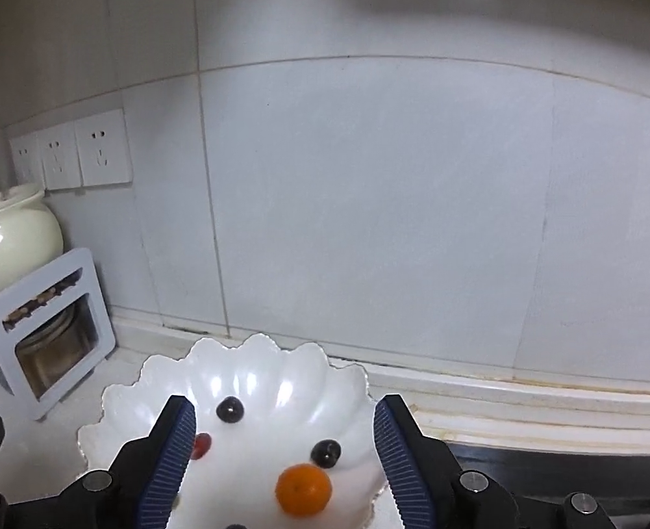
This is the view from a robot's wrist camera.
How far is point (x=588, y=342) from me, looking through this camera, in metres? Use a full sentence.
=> From the lens, point (x=588, y=342) is about 0.356 metres away.
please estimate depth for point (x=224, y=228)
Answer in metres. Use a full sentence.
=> In this image, the depth of point (x=224, y=228) is roughly 0.425 metres.
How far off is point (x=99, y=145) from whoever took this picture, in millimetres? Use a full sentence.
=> The depth of point (x=99, y=145) is 417 millimetres.
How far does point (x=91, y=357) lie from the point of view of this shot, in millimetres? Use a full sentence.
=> The range from the camera to point (x=91, y=357) is 469 millimetres.
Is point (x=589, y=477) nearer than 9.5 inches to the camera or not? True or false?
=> false
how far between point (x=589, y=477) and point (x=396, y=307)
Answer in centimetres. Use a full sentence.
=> The 3D distance between point (x=589, y=477) and point (x=396, y=307) comes to 28.3 centimetres.
